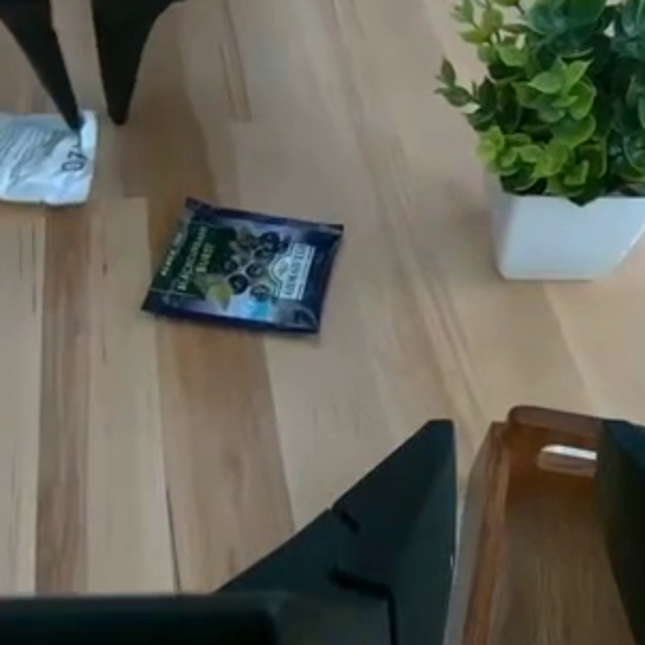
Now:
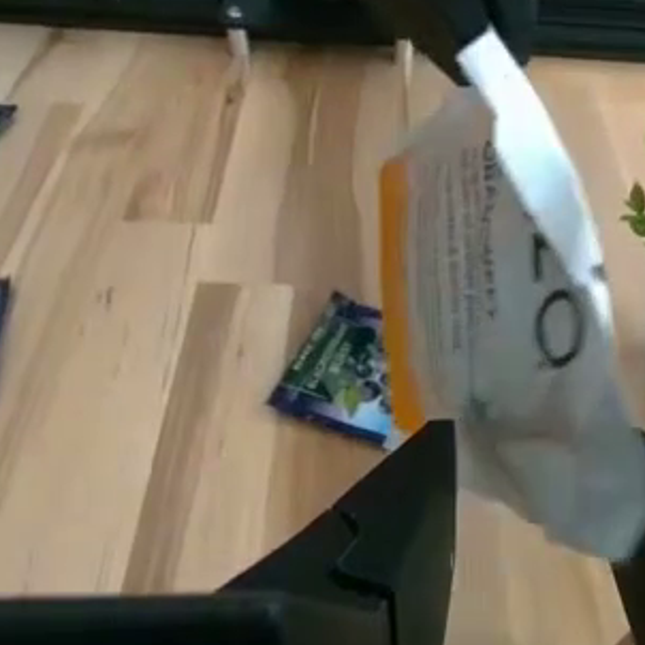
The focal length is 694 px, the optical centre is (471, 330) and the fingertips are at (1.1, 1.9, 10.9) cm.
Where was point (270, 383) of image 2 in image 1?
[141, 290]
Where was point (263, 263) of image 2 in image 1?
[111, 181]
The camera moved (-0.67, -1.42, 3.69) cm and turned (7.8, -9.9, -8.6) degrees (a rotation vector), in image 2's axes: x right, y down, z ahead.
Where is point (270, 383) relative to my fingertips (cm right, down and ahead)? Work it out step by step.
Same point in image 1: (141, 290)
Lens distortion: small
Corrected for the turn = (141, 290) rotated by (-7.8, 9.9, 8.6) degrees = (281, 347)
Disparity in y = 347 - 383 = -36 px
Pixels from centre = 347 - 330 = 17 px
Depth = (focal length × move down - pixels from centre × move ahead) / disparity = (694 × (-1.42) - 17 × 3.69) / (-36) = (-985.48 - 62.73) / (-36) = -1048.21 / (-36) = 29.1 cm
Right of the camera = (x - centre x) × depth / focal length = (270 - 471) × 29.1 / 694 = -8.4 cm
Down from the camera = (y - centre y) × depth / focal length = (383 - 330) × 29.1 / 694 = 2.2 cm
Offset = (right, down, depth) - fingertips = (-8.4, 2.2, 29.1) - (1.1, 1.9, 10.9) = (-9.5, 0.3, 18.2) cm
Would closing now pinch that exact spot? no
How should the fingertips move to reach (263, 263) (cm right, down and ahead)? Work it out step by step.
Same point in image 1: (111, 181)
Lens distortion: small, but there's too little parallax to triangulate reliably
Depth by eye ≈ 33.7 cm
Right of the camera = (x - centre x) × depth / focal length = (263 - 471) × 33.7 / 694 = -10.1 cm
Down from the camera = (y - centre y) × depth / focal length = (263 - 330) × 33.7 / 694 = -3.3 cm
Offset = (right, down, depth) - fingertips = (-10.1, -3.3, 33.7) - (1.1, 1.9, 10.9) = (-11.2, -5.2, 22.8) cm
Would closing now pinch that exact spot? no
